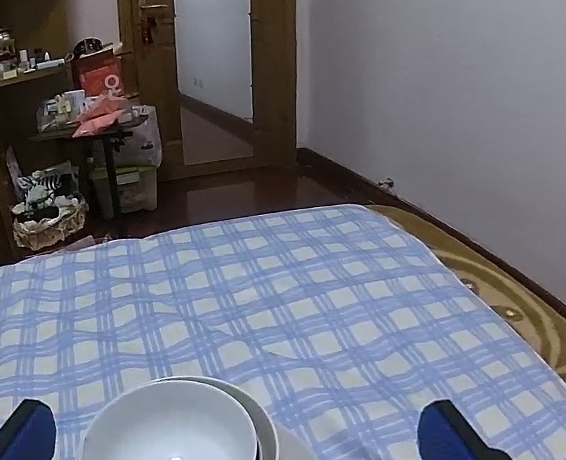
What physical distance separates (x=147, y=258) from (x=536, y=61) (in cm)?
122.0

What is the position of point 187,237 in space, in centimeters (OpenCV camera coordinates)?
(-14.6, 1.1, 65.4)

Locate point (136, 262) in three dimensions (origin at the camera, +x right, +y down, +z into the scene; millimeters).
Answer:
(-210, 44, 597)

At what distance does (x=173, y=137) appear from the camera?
2138mm

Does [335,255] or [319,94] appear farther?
[319,94]

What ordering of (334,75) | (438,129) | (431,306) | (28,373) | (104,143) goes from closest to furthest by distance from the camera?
(28,373) < (431,306) < (104,143) < (438,129) < (334,75)

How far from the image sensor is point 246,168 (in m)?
2.408

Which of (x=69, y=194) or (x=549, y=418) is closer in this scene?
(x=549, y=418)

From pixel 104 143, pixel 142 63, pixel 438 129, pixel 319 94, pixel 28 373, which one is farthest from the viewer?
pixel 319 94

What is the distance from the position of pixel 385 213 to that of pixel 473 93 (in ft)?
2.781

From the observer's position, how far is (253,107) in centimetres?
229.0

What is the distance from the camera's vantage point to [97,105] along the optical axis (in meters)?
1.233

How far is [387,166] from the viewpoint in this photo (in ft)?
6.120

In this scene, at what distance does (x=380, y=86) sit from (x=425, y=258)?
138.0 centimetres

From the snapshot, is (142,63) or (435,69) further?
(142,63)

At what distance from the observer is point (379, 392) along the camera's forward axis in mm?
379

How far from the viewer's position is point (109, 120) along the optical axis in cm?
123.9

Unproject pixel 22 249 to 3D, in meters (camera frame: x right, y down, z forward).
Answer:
(-0.910, 0.050, 1.325)

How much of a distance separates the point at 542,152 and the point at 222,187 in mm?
1529

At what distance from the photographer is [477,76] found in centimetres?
130.7

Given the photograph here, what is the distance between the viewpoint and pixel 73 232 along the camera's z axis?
4.651 feet

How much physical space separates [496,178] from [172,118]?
153.1 centimetres

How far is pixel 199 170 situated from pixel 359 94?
0.922 metres
